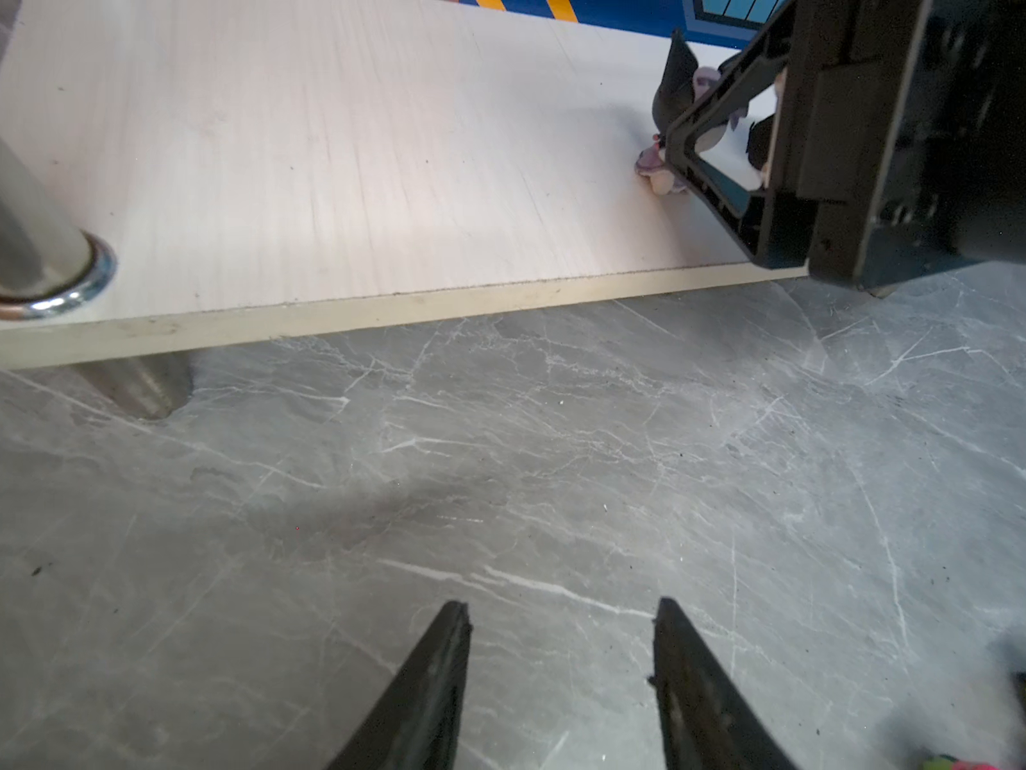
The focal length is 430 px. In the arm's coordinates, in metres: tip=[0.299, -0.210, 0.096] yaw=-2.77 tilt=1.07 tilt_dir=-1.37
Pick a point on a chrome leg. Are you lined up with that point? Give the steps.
Chrome leg: pixel (147, 383)
Going straight down, the gripper lands at: (499, 645)
Gap right in the picture ~ -0.135 m
Gap up in the picture ~ 0.073 m
Picture right, in the arm's axes = (cos(yaw), sin(yaw)) = (cos(-2.77), sin(-2.77)) = (-0.932, -0.363)
Picture up, in the arm's axes = (-sin(yaw), cos(yaw)) = (0.363, -0.932)
Move = gap right * picture right + gap up * picture up = -0.135 * (-0.932, -0.363) + 0.073 * (0.363, -0.932) = (0.152, -0.019) m
New position = tip + move = (0.299, -0.210) + (0.152, -0.019) = (0.451, -0.229) m
Length of the move = sqrt(0.152**2 + (-0.019)**2) = 0.153 m
Lined up (within 0.02 m)? 0.153 >= 0.02, so no
